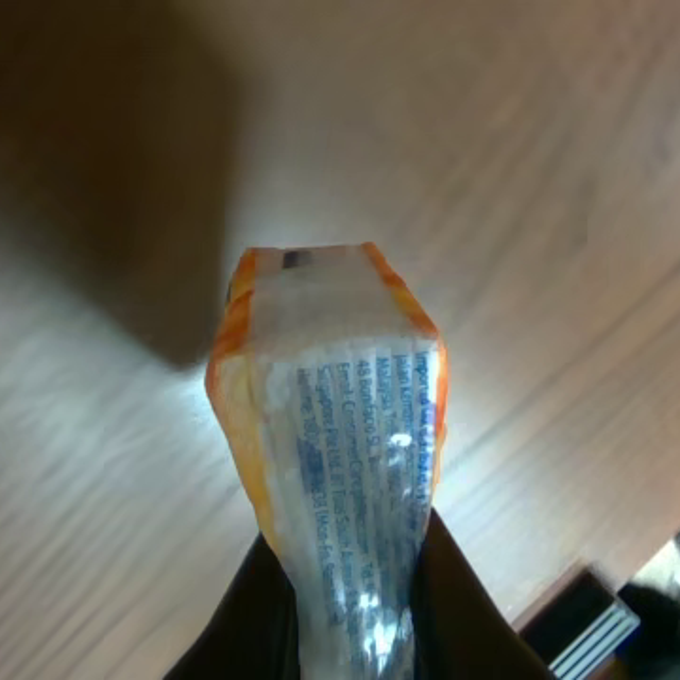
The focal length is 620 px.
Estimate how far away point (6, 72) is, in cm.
9.9
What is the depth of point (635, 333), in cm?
22.7
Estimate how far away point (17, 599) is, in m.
0.155
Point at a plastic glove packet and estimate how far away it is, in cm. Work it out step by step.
Pixel: (327, 369)
Edge pixels: (236, 463), (438, 459)
Span in the image = √((438 - 236)² + (463 - 459)²) = 202 px
True span ≈ 2.3 cm
Distance = focal length × true span / span in the image = 620 × 2.3 / 202 = 7.1 cm
